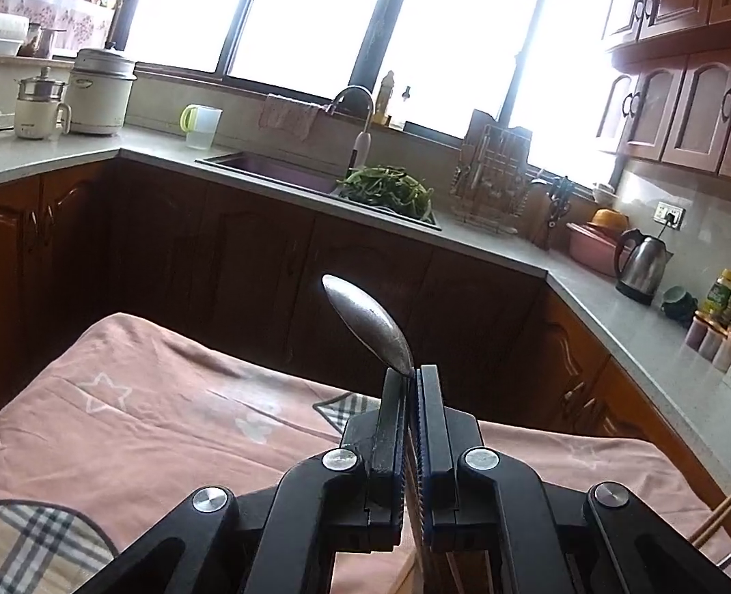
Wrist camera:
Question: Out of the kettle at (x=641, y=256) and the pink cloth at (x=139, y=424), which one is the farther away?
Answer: kettle

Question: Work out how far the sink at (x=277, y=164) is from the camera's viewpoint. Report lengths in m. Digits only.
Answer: 1.557

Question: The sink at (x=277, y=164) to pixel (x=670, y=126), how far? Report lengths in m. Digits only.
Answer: 1.435

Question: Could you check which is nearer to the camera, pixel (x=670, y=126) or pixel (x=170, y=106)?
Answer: pixel (x=670, y=126)

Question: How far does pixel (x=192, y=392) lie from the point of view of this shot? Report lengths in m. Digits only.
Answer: 0.411

